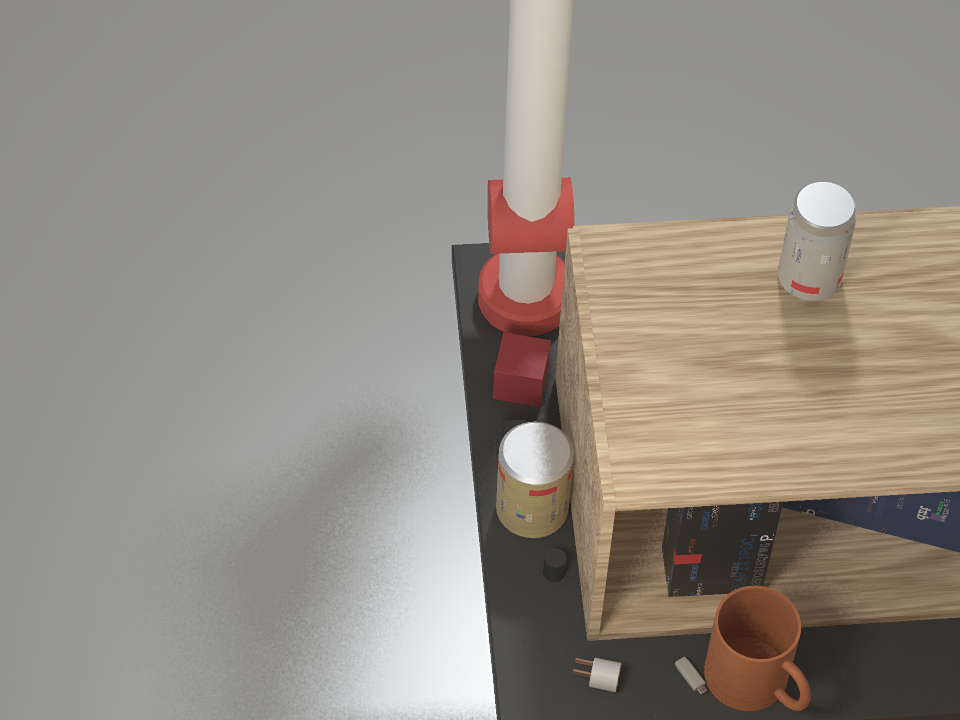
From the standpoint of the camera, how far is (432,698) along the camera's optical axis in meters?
2.993

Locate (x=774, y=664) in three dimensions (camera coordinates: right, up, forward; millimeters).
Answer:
(276, -286, 2241)

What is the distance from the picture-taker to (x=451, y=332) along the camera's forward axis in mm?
3319

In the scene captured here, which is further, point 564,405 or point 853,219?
point 564,405

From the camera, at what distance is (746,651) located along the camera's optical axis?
234.8 centimetres

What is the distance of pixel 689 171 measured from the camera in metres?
3.495

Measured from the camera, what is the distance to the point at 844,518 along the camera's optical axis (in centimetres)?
241.9

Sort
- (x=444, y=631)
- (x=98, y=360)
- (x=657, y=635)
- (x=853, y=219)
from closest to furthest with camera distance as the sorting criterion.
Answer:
(x=853, y=219)
(x=657, y=635)
(x=444, y=631)
(x=98, y=360)

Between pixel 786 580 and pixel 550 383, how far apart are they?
0.336 m

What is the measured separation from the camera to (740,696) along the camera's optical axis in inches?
90.27

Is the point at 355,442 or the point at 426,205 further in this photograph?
the point at 426,205

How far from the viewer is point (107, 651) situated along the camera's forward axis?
302.1 centimetres

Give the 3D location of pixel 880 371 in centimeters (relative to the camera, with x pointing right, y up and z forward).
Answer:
(37.6, -1.1, 224.0)

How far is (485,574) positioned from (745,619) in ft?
0.870

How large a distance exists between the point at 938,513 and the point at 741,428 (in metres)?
0.284

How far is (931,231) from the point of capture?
7.669ft

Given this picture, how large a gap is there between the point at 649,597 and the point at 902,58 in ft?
4.972
